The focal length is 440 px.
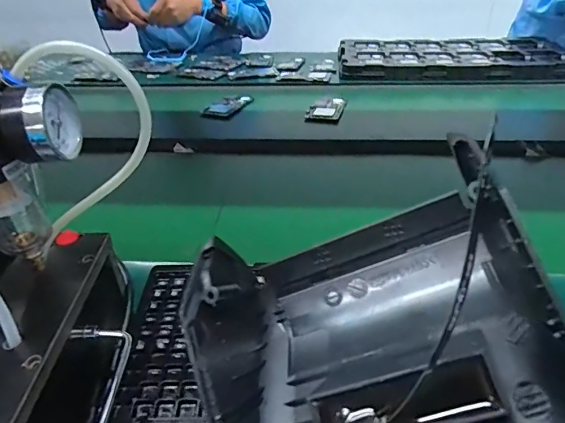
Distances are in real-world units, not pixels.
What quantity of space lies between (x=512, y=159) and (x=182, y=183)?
0.543 metres

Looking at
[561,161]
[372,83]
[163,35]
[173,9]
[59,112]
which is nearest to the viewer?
[59,112]

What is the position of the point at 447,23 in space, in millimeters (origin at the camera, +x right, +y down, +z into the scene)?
(936, -1064, 2485)

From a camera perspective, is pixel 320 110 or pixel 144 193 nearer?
pixel 144 193

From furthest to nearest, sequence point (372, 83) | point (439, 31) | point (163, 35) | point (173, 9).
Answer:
point (439, 31)
point (163, 35)
point (173, 9)
point (372, 83)

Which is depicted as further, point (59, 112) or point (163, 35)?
point (163, 35)

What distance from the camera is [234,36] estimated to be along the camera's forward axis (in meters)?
1.520

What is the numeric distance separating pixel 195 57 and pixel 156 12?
0.172 meters

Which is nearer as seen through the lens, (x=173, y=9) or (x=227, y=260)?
(x=227, y=260)

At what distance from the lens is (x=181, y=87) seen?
40.25 inches

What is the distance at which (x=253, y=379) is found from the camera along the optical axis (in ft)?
0.382

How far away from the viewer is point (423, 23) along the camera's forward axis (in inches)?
100.49

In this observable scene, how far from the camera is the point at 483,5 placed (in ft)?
7.767

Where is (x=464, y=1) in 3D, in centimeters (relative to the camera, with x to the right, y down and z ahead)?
(99.7, -115.5, 240.7)

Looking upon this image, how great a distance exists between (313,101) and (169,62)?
538mm

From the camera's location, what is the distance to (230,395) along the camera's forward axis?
10.5cm

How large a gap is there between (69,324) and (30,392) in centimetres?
5.4

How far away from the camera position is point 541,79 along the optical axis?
998 mm

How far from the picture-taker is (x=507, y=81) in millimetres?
1015

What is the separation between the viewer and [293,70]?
3.653ft

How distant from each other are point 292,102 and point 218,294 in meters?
0.858

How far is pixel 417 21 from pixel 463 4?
25.8cm

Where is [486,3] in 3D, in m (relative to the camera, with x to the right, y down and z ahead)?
(1.093, -1.120, 2.354)
